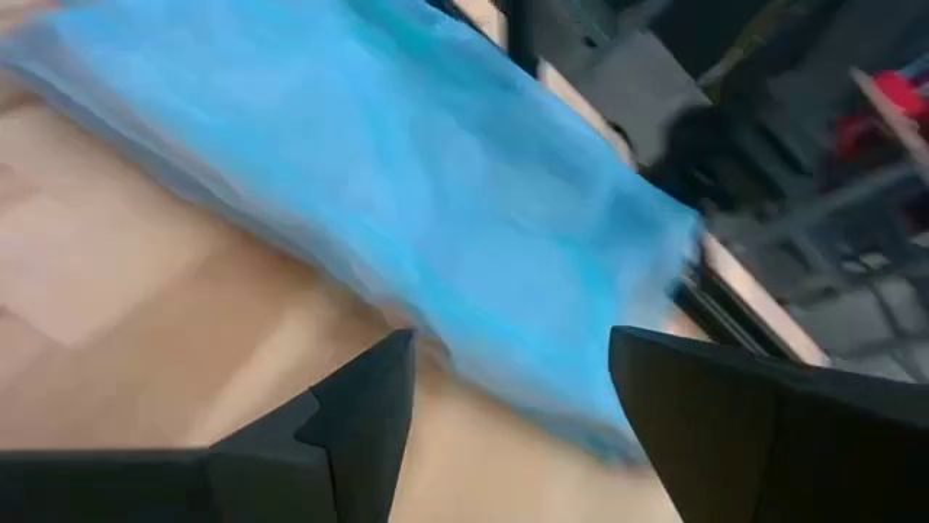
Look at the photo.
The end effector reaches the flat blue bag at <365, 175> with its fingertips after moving 68 mm left, 10 mm up and 171 mm forward.
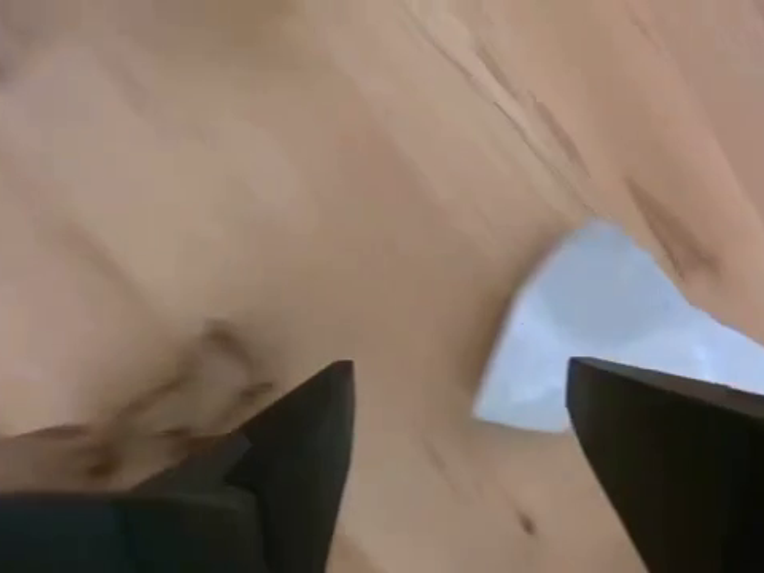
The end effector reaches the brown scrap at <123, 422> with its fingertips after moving 97 mm left, 36 mm down and 34 mm forward.
